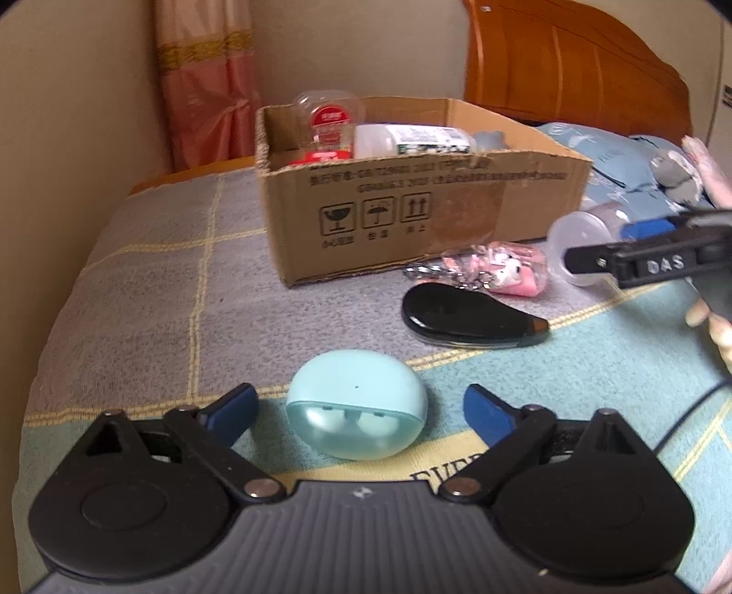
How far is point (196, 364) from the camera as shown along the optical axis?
166mm

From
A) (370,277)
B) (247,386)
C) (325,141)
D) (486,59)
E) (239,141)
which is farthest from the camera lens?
(486,59)

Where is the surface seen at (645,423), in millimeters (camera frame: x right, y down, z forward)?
(159, 66, 135)

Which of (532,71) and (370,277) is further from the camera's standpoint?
(532,71)

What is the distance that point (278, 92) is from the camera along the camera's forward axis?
0.89 meters

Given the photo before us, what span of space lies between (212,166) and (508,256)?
0.36 meters

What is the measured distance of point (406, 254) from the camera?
8.68 inches

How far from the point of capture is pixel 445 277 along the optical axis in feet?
0.69

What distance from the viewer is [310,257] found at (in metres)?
0.20

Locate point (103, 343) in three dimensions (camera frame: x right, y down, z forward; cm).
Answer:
(-16.2, 2.3, 16.7)

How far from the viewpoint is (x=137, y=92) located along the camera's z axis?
455 millimetres

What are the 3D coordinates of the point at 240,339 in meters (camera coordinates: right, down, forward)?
(-0.067, 0.018, 0.180)

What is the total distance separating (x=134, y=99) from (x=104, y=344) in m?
0.57

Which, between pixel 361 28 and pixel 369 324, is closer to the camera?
pixel 369 324

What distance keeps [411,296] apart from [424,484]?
0.442ft

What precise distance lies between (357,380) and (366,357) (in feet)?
0.04

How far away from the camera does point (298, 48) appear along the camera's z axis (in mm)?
810

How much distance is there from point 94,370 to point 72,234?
0.855ft

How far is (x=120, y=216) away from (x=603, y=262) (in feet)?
1.40

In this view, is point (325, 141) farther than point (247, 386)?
Yes

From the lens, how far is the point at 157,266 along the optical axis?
224 mm

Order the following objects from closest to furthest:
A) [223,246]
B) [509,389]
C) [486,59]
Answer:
1. [509,389]
2. [223,246]
3. [486,59]

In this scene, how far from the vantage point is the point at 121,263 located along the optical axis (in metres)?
0.23
